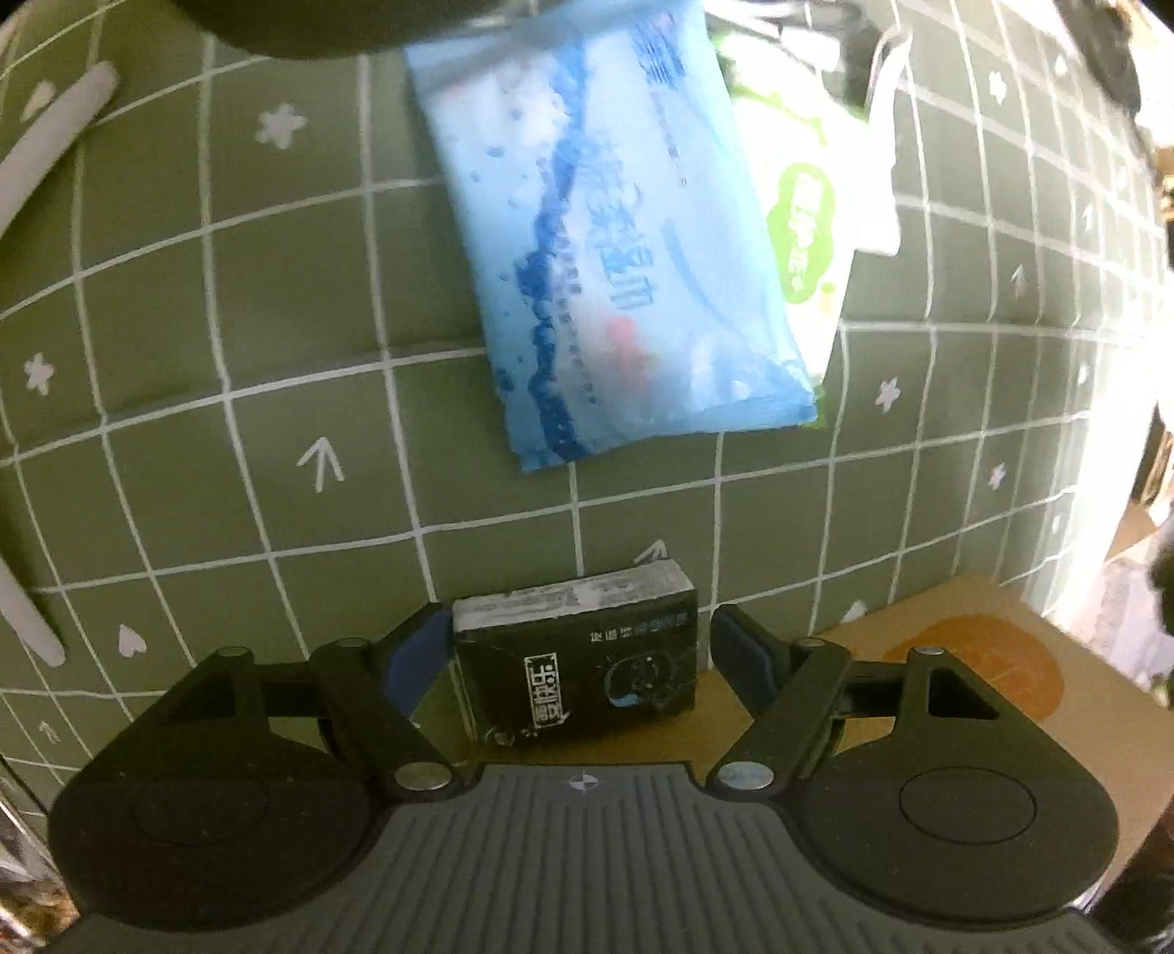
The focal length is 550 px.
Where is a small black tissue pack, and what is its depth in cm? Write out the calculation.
Pixel: (580, 660)
Edge pixels: (460, 684), (698, 621)
Apparent size = sqrt((698 - 460)^2 + (684 - 621)^2) = 246 px
Physical size ≈ 7.1 cm
Depth = focal length * physical size / apparent size = 550 * 7.1 / 246 = 15.9 cm
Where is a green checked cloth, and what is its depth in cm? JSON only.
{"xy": [220, 366], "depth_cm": 12.0}
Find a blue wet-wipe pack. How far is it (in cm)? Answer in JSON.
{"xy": [624, 241], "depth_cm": 11.2}
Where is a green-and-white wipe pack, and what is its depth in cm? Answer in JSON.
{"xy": [806, 219], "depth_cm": 12.5}
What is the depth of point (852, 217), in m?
0.131
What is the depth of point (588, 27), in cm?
9.5
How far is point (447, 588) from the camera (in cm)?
15.9
